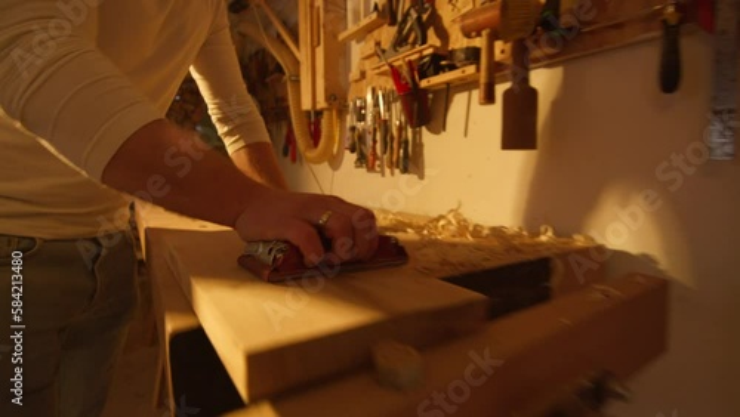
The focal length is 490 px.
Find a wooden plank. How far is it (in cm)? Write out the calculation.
Position in the image: (308, 314)
Opposite edges: (193, 305), (480, 323)
Apparent span = sqrt((480 - 193)^2 + (323 - 305)^2) = 288 px
Physical span ≈ 28.1 cm
Distance = focal length * physical span / apparent span = 490 * 28.1 / 288 = 47.8 cm
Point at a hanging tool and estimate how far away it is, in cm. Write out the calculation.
Position in the image: (520, 104)
Opposite edges: (518, 148), (521, 40)
Apparent span = sqrt((521 - 518)^2 + (148 - 40)^2) = 108 px
Physical span ≈ 21.7 cm
Distance = focal length * physical span / apparent span = 490 * 21.7 / 108 = 98.5 cm
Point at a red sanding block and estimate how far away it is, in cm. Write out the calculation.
Position in the image: (293, 260)
Opposite edges: (239, 263), (407, 256)
Apparent span = sqrt((407 - 239)^2 + (263 - 256)^2) = 168 px
Physical span ≈ 18.9 cm
Distance = focal length * physical span / apparent span = 490 * 18.9 / 168 = 55.1 cm
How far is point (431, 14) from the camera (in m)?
1.26
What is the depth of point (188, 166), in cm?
50.7
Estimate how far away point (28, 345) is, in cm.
71.9
